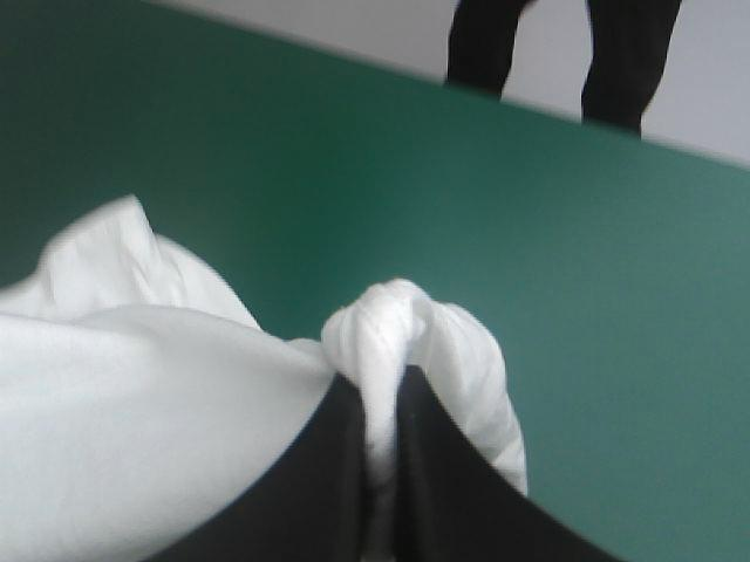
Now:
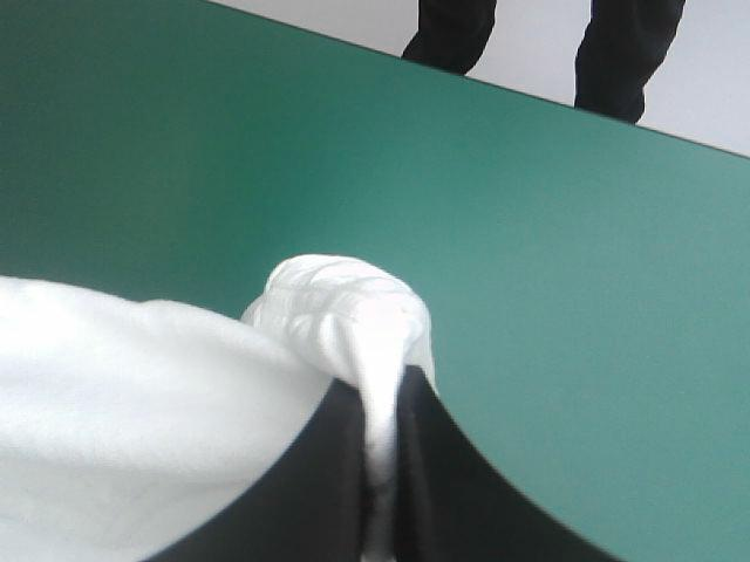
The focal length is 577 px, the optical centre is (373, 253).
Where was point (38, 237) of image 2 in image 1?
[236, 209]
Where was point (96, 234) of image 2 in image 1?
[271, 208]
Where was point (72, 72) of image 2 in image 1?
[245, 116]
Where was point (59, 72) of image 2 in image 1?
[237, 116]
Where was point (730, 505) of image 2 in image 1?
[657, 349]
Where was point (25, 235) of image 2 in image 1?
[229, 209]
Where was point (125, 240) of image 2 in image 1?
[288, 211]
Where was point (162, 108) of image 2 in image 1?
[303, 136]
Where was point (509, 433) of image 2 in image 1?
[524, 312]
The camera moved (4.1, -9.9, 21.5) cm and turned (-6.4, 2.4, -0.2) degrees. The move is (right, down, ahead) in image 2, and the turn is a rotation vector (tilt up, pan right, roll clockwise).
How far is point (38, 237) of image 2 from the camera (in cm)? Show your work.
In image 1: (236, 209)
Lens distortion: small
Corrected for the turn = (236, 209) rotated by (6.4, -2.4, 0.2) degrees = (208, 142)
Parallax in x = 208 − 38 = 170 px
Pixels from centre = 208 − 373 = -165 px
Depth = (focal length × move right − pixels from centre × move ahead) ÷ parallax = (577 × 4.1 − (-165) × 21.5) ÷ 170 = (2365.7 − (-3547.5)) ÷ 170 = 5913.2 ÷ 170 = 34.8 cm
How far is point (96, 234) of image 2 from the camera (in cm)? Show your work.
In image 1: (271, 208)
Lens distortion: small
Corrected for the turn = (271, 208) rotated by (6.4, -2.4, 0.2) degrees = (244, 141)
Parallax in x = 244 − 96 = 148 px
Pixels from centre = 244 − 373 = -129 px
Depth = (focal length × move right − pixels from centre × move ahead) ÷ parallax = (577 × 4.1 − (-129) × 21.5) ÷ 148 = (2365.7 − (-2773.5)) ÷ 148 = 5139.2 ÷ 148 = 34.7 cm
